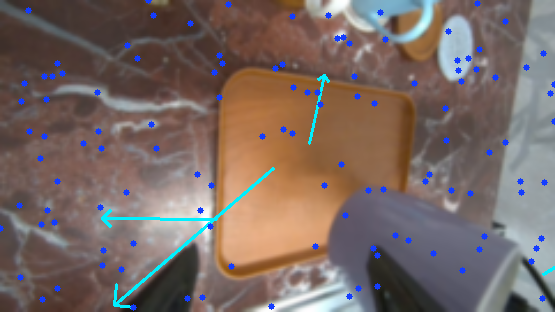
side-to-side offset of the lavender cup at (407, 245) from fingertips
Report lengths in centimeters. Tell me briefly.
Around 7.7 cm to the right.
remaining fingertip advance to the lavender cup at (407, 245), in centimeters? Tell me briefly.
About 2.6 cm along the axis.
